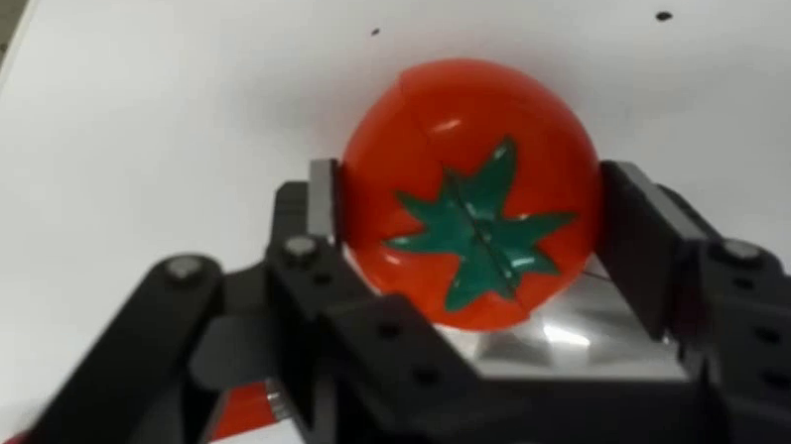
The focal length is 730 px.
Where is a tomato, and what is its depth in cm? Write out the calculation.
Pixel: (464, 110)
Endpoints: (358, 125), (585, 262)
Size in the image = √((585 - 358)² + (262 - 125)²) = 265 px
Actual size ≈ 5.6 cm
Distance from the camera = focal length × actual size / size in the image = 730 × 5.6 / 265 = 15.4 cm
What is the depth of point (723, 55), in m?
0.177
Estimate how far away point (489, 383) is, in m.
0.089
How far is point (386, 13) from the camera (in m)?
0.177
